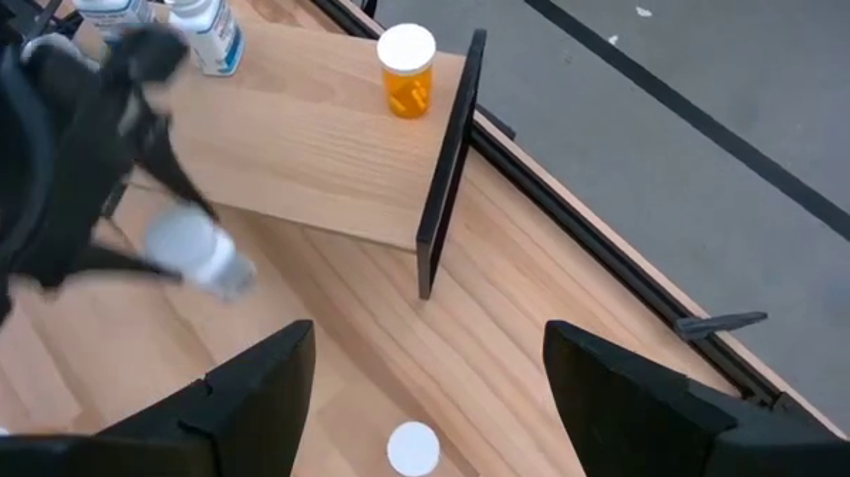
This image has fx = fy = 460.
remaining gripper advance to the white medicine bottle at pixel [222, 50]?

13.7in

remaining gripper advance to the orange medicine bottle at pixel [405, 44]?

11.4in

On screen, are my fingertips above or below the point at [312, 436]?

above

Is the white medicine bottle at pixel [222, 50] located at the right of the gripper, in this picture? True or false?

false

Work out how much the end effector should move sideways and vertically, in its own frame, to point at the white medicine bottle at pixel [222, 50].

left: 6.3in, then up: 3.4in

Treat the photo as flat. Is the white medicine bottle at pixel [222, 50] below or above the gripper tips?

above

